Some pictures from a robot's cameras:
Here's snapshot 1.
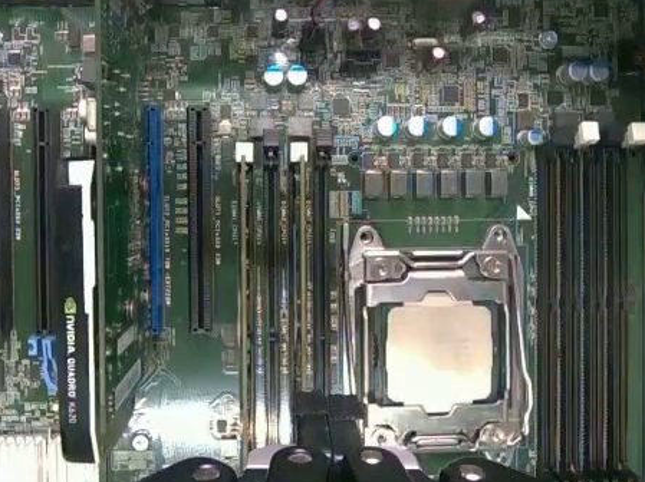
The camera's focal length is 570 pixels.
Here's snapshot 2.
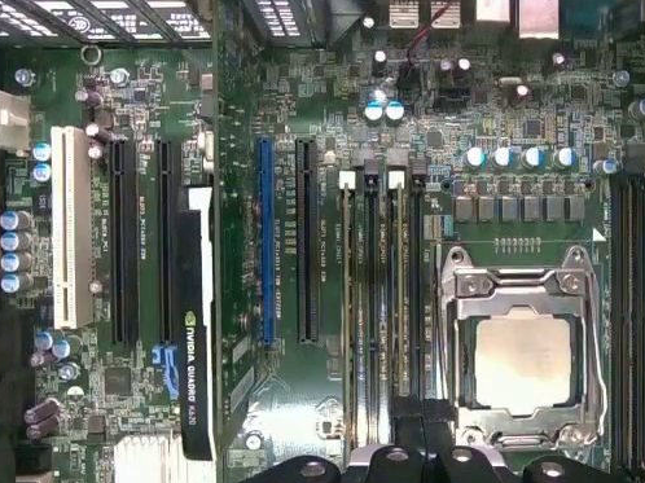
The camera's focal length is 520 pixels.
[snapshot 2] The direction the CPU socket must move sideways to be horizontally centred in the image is left.
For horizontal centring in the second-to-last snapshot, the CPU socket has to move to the left.
